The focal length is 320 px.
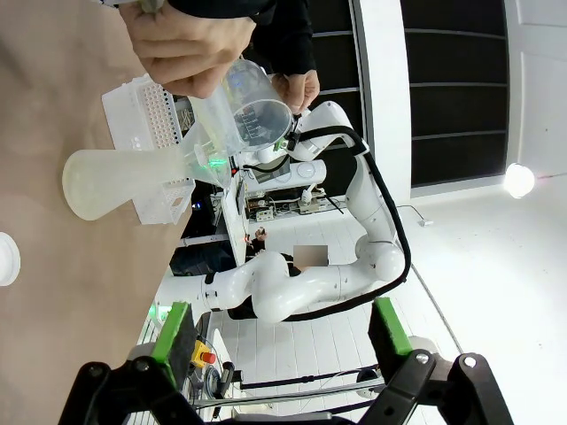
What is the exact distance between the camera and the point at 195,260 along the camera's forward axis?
247.8cm

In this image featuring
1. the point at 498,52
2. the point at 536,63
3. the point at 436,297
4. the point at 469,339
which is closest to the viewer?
the point at 469,339

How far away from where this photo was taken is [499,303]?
9.336 feet

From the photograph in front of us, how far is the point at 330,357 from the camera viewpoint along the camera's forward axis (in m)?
2.771

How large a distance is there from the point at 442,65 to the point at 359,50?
4.578ft

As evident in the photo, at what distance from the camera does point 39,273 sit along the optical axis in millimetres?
291

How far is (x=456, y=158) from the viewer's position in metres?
5.008

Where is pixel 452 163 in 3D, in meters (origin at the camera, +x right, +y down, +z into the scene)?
(2.986, -0.967, 5.044)

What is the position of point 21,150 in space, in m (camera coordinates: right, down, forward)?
(-0.302, -0.078, 0.278)

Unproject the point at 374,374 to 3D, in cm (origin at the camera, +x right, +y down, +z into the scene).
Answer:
(40.0, 68.0, 124.1)

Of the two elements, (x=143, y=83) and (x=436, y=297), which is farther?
(x=436, y=297)

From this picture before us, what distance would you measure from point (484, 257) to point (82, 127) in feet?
14.115

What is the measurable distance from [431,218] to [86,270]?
4921 mm

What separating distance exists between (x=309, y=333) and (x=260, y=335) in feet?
1.680

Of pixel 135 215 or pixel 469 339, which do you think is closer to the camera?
pixel 135 215

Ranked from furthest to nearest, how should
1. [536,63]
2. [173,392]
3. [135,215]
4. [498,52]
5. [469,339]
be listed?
[498,52] > [536,63] > [469,339] > [135,215] > [173,392]

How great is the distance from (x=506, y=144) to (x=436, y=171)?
1.685 metres

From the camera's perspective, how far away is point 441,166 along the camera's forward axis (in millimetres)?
5068

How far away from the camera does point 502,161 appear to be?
510.1 cm

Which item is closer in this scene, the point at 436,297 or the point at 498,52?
the point at 436,297

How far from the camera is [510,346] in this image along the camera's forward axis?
7.683 feet

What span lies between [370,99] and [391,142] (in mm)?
746

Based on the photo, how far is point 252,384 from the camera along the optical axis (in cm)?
145.6
